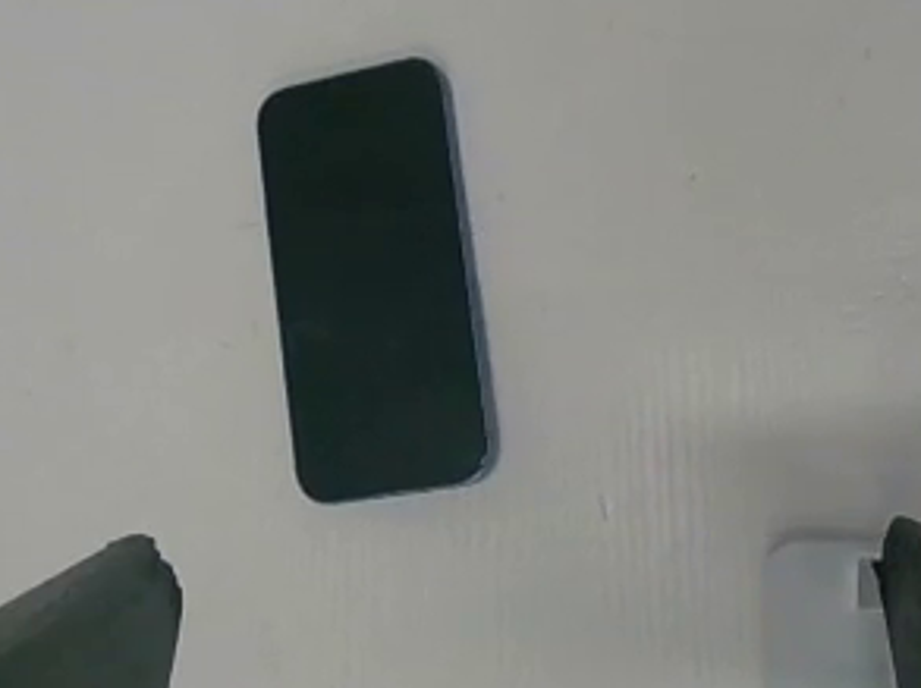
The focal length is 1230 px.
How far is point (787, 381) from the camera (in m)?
0.385
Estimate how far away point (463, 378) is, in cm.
40.7
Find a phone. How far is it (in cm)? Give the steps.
Pixel: (369, 252)
Edges: (350, 73), (398, 491)
Span in pixels = sqrt((398 - 350)**2 + (491 - 73)**2) = 421 px
True span ~ 14.5 cm
Depth = focal length * true span / span in pixels = 1230 * 14.5 / 421 = 42.4 cm
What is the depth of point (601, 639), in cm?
40.0
